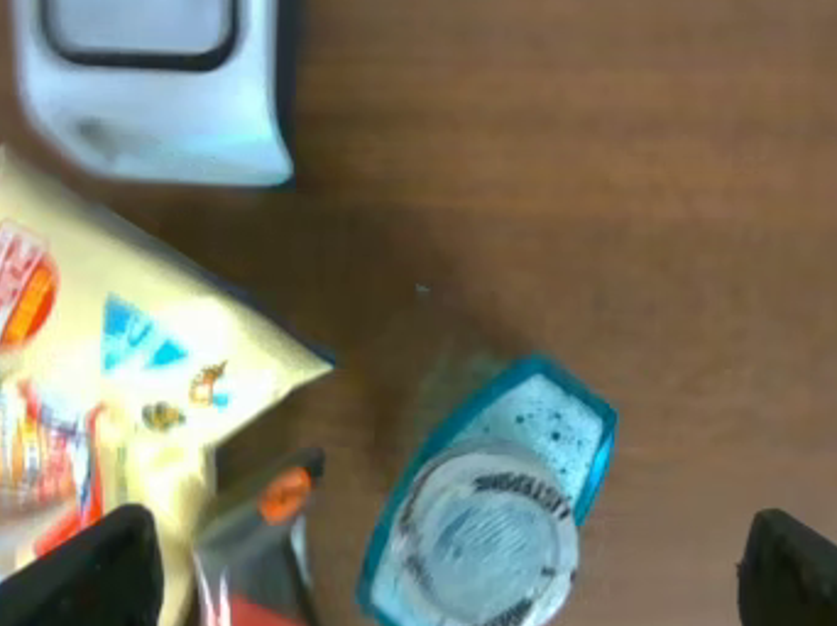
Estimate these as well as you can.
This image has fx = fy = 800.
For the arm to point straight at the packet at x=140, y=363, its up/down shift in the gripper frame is 0.067 m down.
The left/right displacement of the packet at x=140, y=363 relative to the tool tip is 0.100 m to the left.
